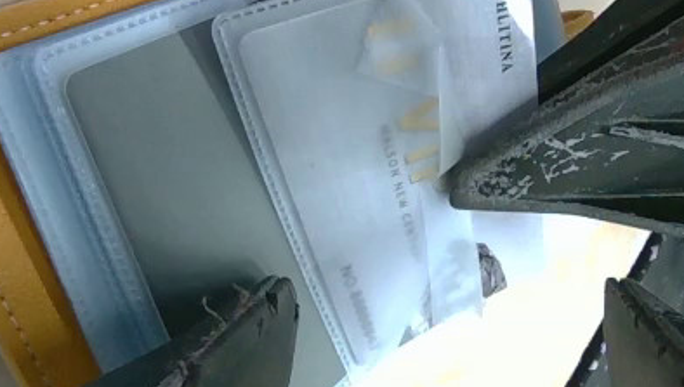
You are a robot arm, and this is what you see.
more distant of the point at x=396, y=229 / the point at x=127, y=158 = point at x=396, y=229
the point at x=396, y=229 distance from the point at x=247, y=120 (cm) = 4.1
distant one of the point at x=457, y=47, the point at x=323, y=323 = point at x=323, y=323
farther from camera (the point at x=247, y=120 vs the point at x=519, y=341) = point at x=519, y=341
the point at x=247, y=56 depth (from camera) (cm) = 13.9
